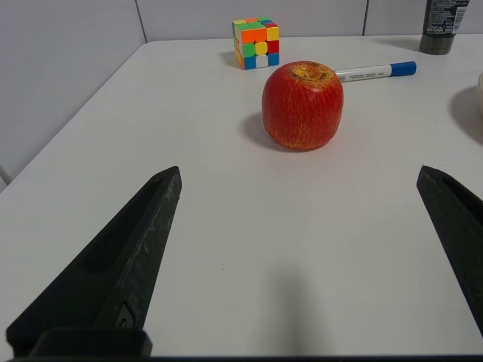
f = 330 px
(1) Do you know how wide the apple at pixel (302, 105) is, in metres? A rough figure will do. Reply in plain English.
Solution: The apple at pixel (302, 105) is approximately 0.08 m in width.
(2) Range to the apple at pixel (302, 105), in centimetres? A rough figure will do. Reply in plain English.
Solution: The apple at pixel (302, 105) is at a depth of 29 cm.
